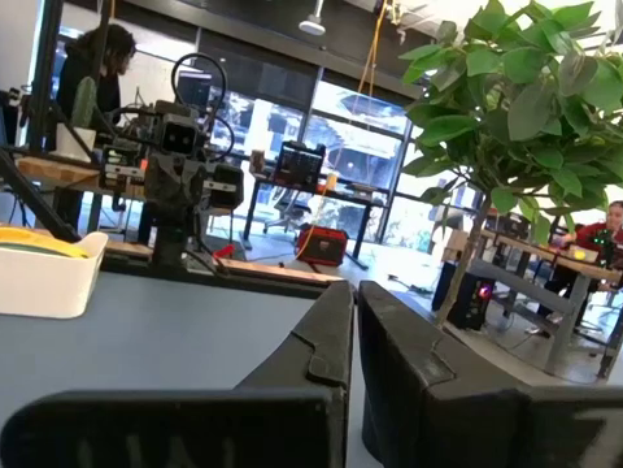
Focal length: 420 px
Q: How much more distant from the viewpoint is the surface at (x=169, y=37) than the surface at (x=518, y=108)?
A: about 4.29 metres
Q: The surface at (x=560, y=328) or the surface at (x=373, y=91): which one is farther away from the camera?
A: the surface at (x=373, y=91)
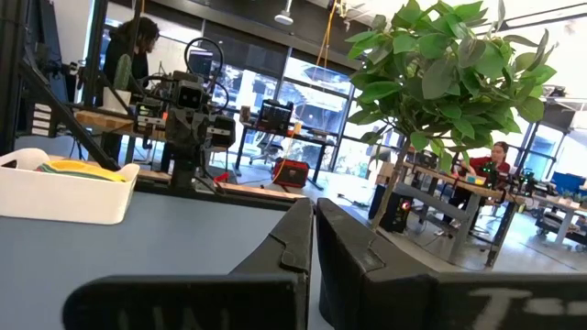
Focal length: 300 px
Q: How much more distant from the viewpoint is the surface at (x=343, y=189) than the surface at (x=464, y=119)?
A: about 4.60 metres
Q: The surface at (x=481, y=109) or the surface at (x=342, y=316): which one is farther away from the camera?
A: the surface at (x=481, y=109)
